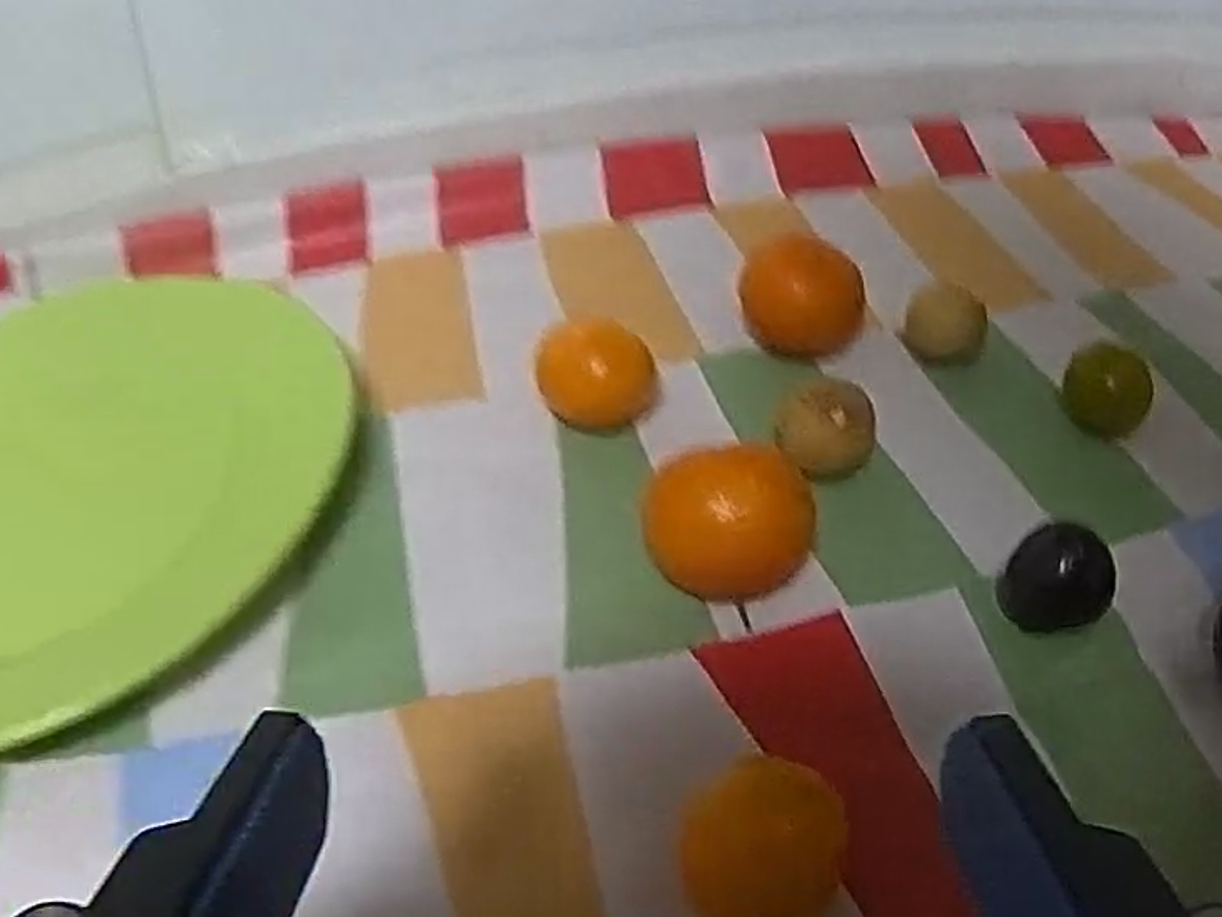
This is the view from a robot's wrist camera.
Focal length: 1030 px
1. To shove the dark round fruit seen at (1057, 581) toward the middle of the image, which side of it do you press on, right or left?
Right
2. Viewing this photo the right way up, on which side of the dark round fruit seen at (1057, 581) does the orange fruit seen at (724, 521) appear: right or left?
Left
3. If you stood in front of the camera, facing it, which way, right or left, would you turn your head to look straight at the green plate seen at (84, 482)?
Right
